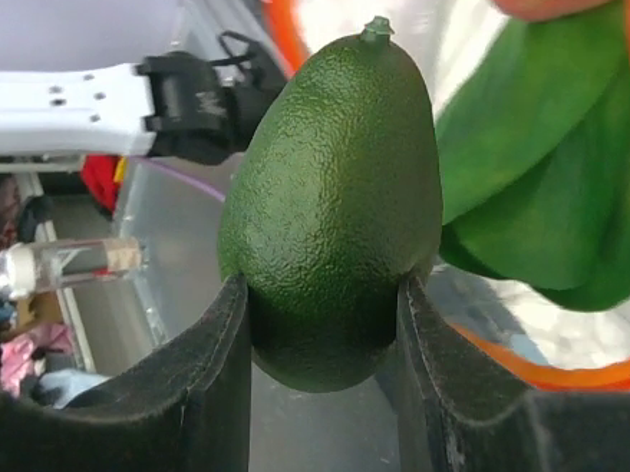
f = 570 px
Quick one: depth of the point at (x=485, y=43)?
Approximately 14.4 in.
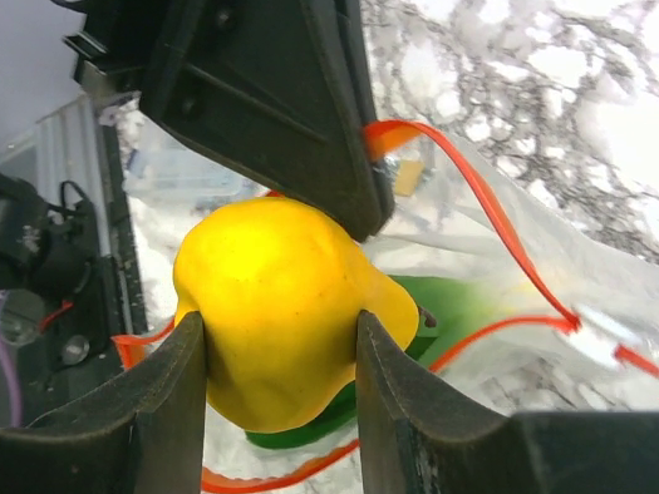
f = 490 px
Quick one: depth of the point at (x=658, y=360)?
Approximately 13.0 in.
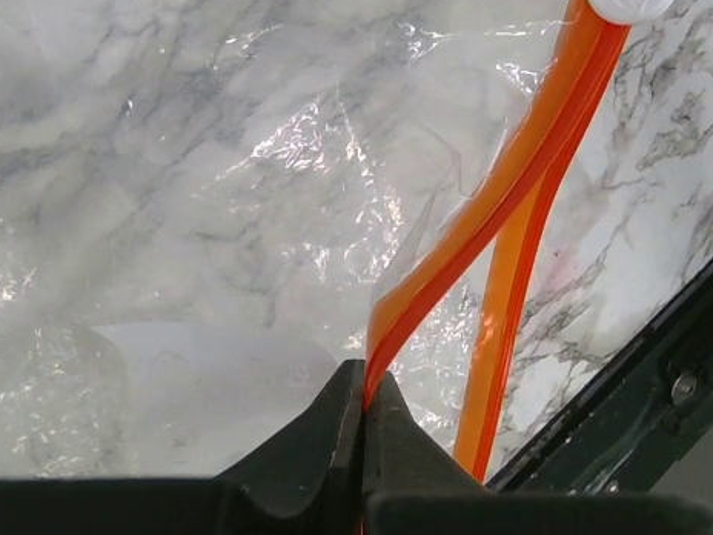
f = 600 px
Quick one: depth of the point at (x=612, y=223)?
Approximately 15.1 in.
